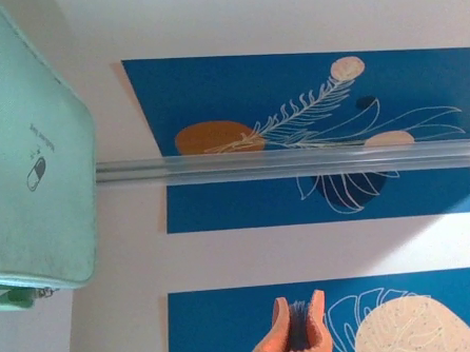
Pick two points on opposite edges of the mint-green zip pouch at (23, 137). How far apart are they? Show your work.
Actual size ≈ 24.8 cm
Endpoints: (23, 35), (23, 308)
Apparent size = 308 − 35 = 273 px
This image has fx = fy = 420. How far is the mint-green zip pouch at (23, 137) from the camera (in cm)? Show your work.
Distance from the camera = focal length × actual size ÷ apparent size = 420 × 24.8 ÷ 273 = 38.2 cm
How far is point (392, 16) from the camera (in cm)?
52.2
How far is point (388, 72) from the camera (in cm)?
62.3
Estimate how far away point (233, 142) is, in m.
0.758
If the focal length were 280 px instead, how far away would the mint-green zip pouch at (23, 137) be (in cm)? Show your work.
Distance from the camera = focal length × actual size ÷ apparent size = 280 × 24.8 ÷ 273 = 25.4 cm
